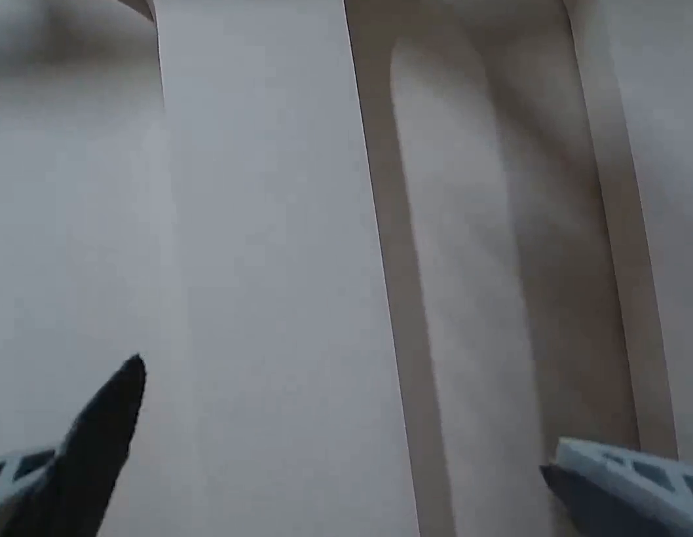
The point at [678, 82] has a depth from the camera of 1.86 meters.
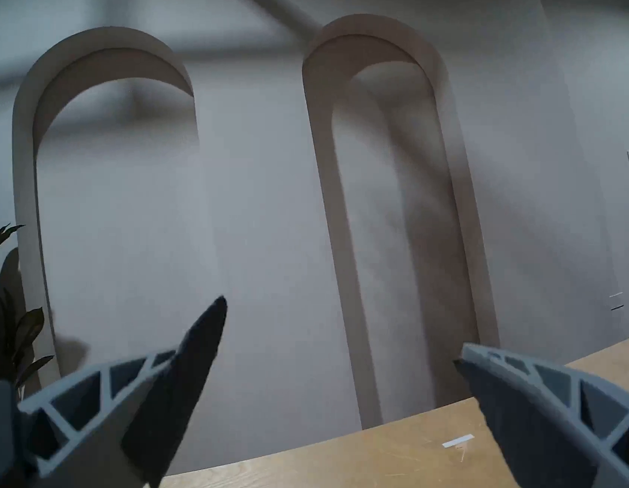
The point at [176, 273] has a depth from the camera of 1.67 meters.
